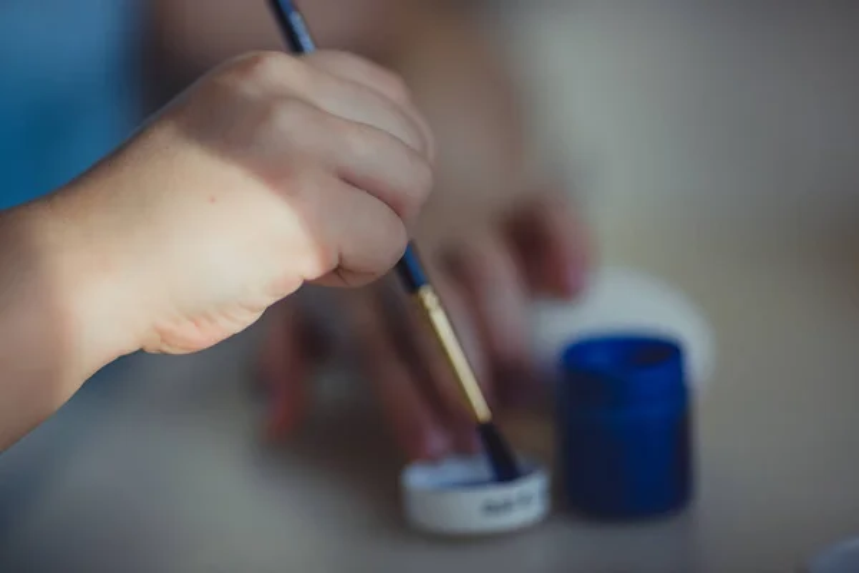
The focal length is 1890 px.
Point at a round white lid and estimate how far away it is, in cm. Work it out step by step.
Location: (473, 497)
Endpoints: (403, 496), (550, 499)
Apparent size = √((550 − 403)² + (499 − 496)²) = 147 px
Physical size ≈ 3.7 cm
Depth = focal length × physical size ÷ apparent size = 1890 × 3.7 ÷ 147 = 47.6 cm
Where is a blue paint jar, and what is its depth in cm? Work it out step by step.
Location: (624, 427)
Endpoints: (620, 335), (629, 517)
Apparent size = √((629 − 620)² + (517 − 335)²) = 182 px
Physical size ≈ 4.6 cm
Depth = focal length × physical size ÷ apparent size = 1890 × 4.6 ÷ 182 = 47.8 cm
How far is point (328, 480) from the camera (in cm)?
52.2
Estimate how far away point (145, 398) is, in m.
0.60
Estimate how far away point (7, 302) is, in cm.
41.2
